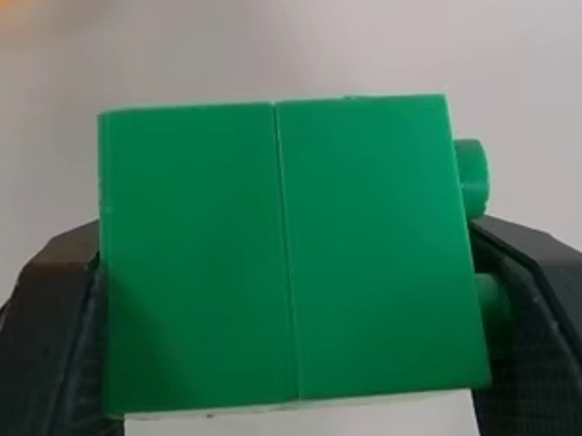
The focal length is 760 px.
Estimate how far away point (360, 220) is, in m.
0.082
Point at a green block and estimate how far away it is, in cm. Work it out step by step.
Position in the image: (376, 228)
Edges: (371, 98), (394, 393)
Span in the image = √((394 - 371)² + (393 - 98)²) = 296 px
Actual span ≈ 3.2 cm
Depth = focal length · actual span / span in the image = 760 · 3.2 / 296 = 8.2 cm
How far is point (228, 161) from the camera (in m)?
0.083
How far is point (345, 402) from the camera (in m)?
0.081
